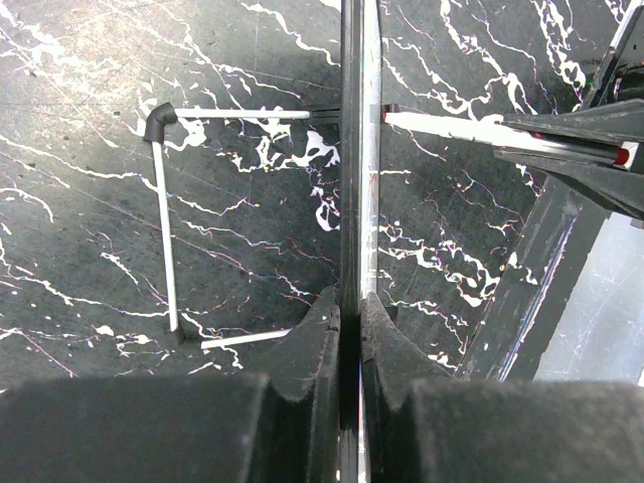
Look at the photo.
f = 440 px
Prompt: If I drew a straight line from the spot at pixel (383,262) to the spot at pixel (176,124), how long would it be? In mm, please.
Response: 186 millimeters

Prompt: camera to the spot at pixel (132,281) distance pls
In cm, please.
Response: 28 centimeters

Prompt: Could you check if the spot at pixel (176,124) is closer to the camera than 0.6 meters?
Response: yes

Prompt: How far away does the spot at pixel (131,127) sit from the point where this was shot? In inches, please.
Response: 10 inches

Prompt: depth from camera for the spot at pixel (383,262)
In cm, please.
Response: 36 centimeters

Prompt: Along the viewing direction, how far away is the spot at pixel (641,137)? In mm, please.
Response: 174 millimeters

